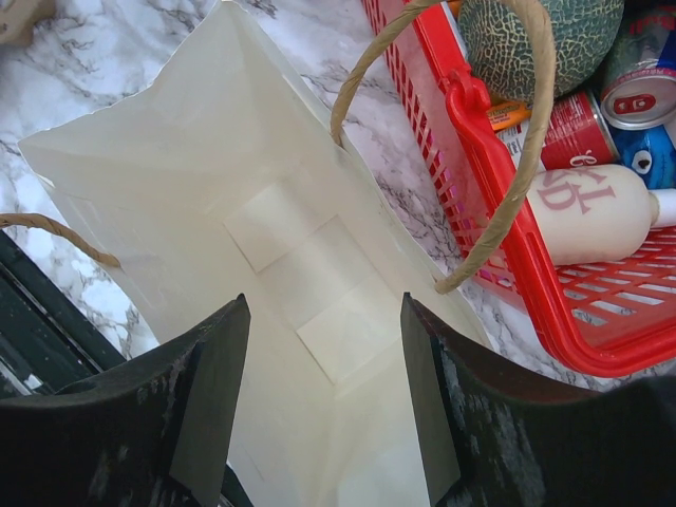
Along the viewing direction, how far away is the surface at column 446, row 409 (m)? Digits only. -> 0.089
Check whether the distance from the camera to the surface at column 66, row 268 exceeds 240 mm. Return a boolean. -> true
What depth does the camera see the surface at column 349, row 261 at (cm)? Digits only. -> 43.6
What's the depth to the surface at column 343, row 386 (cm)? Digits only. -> 42.5
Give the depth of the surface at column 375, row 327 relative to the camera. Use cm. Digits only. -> 43.2
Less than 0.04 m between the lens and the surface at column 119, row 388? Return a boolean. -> false
